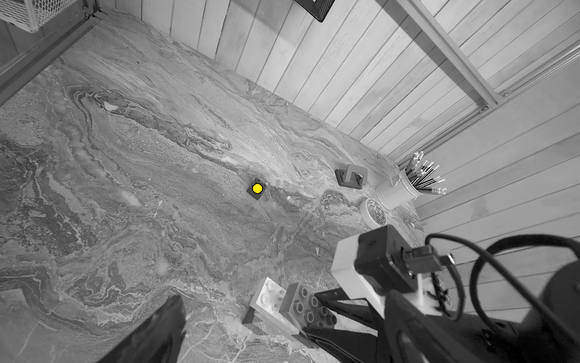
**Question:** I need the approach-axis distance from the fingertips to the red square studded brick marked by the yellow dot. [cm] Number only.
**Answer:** 31.8

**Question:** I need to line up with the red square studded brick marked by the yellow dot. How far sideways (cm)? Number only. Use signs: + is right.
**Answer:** -5.8

